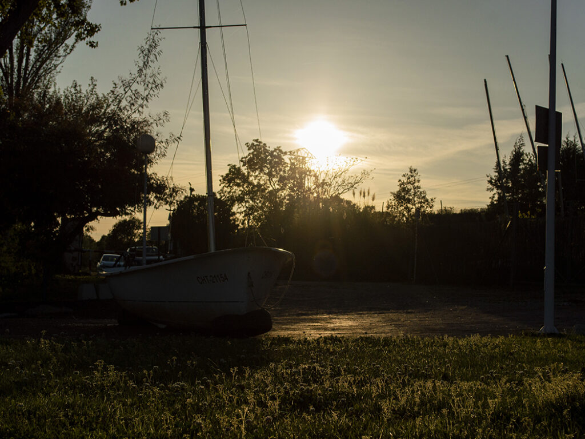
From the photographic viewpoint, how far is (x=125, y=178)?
19.9m

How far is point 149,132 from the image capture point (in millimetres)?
23203

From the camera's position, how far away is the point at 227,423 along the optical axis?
404 centimetres

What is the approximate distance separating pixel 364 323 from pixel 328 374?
6.60 meters

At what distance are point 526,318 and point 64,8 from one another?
13387 millimetres

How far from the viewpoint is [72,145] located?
17938 mm

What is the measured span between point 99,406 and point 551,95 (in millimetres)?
9250

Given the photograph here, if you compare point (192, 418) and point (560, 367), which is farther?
point (560, 367)

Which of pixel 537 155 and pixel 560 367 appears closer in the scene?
pixel 560 367

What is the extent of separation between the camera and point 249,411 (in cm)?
440

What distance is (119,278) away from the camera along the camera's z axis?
1207 centimetres

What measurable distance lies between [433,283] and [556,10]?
47.3 ft

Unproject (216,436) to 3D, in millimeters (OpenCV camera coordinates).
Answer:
(-477, 1367, 3818)

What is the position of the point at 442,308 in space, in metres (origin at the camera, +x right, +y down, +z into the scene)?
(3.68, 2.20, 14.88)

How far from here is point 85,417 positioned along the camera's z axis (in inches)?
168

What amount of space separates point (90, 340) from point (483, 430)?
6482 mm

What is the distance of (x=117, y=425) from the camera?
4.06 meters

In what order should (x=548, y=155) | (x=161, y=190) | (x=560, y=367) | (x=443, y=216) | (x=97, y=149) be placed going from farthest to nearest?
(x=443, y=216), (x=161, y=190), (x=97, y=149), (x=548, y=155), (x=560, y=367)

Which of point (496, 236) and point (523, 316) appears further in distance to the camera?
point (496, 236)

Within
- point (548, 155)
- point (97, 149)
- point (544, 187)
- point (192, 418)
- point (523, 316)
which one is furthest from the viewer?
point (544, 187)

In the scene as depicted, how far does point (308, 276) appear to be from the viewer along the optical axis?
29.7 meters

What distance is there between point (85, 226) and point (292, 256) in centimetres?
1565

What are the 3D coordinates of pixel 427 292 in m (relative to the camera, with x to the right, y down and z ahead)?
(4.42, 2.39, 19.91)
